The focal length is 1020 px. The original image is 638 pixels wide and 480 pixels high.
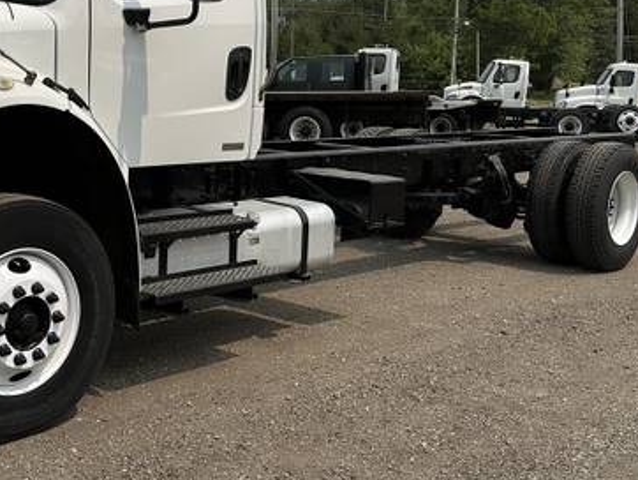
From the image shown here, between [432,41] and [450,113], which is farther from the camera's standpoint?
[432,41]

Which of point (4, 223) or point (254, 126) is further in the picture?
point (254, 126)

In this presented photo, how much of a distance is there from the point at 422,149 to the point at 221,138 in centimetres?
278

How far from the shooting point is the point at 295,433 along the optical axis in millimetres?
4598

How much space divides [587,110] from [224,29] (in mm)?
29242

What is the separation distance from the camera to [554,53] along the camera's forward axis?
75545 millimetres

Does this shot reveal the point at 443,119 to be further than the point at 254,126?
Yes

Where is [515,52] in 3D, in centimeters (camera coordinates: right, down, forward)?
(1362, -1319, 7286)

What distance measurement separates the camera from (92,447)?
4270 millimetres

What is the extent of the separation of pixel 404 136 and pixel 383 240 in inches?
59.9

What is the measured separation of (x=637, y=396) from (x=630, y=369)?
496mm

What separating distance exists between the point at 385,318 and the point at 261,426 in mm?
2300

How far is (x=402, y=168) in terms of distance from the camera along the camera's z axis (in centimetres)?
779

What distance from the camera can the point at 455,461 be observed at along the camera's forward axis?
4417mm

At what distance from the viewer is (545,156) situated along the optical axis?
8.91 metres

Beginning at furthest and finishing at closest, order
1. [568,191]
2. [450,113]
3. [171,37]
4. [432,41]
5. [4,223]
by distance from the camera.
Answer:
[432,41] > [450,113] > [568,191] > [171,37] > [4,223]

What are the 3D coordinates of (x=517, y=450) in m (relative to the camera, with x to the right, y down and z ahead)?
(0.83, 0.88, 4.58)

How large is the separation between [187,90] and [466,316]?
2.79 meters

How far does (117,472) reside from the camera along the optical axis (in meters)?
4.03

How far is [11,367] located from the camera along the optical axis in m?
4.13

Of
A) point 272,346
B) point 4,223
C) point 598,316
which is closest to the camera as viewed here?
point 4,223

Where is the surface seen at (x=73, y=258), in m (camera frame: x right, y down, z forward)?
(-1.05, 0.08, 4.29)

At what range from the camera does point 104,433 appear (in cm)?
444
